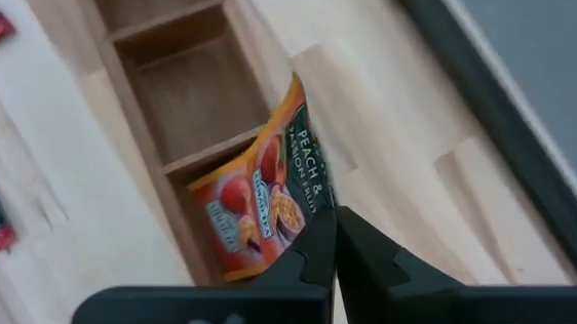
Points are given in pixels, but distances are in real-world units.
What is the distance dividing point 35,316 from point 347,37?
10.61 inches

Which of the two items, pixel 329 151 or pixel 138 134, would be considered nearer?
pixel 138 134

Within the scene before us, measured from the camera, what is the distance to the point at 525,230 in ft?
0.769

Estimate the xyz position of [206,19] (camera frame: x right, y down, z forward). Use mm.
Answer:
(-48, -84, 198)

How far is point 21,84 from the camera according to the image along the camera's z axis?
0.219 m

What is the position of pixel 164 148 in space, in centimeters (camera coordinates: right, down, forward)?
(-7.6, -0.9, 20.9)

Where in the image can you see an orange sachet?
(265, 195)

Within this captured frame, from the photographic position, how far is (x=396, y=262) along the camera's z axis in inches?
2.61

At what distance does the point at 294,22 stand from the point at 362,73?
2.45 inches

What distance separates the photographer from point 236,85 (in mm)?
222

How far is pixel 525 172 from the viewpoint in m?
0.231

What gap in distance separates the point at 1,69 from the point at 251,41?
0.167m

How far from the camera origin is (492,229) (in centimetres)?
23.3

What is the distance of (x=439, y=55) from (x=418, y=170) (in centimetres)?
8.8

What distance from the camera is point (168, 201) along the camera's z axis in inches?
6.74

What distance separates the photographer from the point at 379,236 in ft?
0.266

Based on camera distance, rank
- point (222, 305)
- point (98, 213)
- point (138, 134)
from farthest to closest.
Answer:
point (98, 213)
point (138, 134)
point (222, 305)

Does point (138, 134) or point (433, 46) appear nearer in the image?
point (138, 134)
